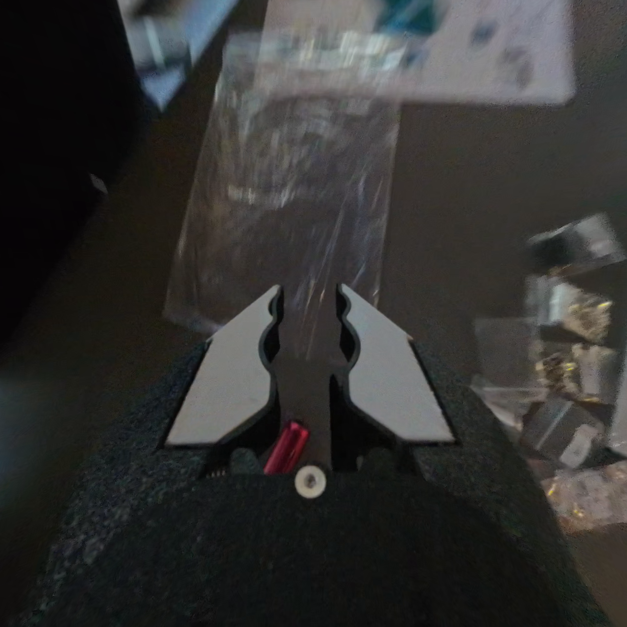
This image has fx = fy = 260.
Point x=312, y=292 is how far from the camera?

Approximately 8.4 in.

From the camera's point of view, is point x=30, y=544 more than 4.7 in away?

Yes.

Camera distance of point x=557, y=501?

Approximately 6.9 in.

For the log: distance between point x=312, y=292 and point x=446, y=88?

Approximately 8.9 in.

Does point x=451, y=188 fall at a range of less than 15 in from the camera?

Yes.

What is the depth value of point x=446, y=88?

Approximately 9.5 in.

